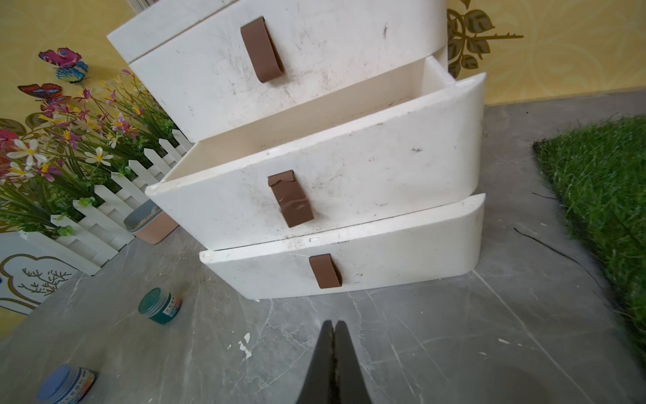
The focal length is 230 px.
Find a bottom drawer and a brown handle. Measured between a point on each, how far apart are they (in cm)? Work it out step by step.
Bottom drawer: pixel (420, 246), depth ≈ 18.4 cm
Brown handle: pixel (324, 268), depth ≈ 19.2 cm
Gap in the image plane ≈ 8.1 cm
Depth gap = 19.2 - 18.4 = 0.8 cm
Total distance = √(gap in the image plane² + depth gap²) = √(8.1² + 0.8²) = 8.1 cm
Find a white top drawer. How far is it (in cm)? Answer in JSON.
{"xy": [339, 41], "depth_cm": 16.7}
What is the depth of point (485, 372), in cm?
16.0
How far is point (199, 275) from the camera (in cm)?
32.2
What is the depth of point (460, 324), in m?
0.185
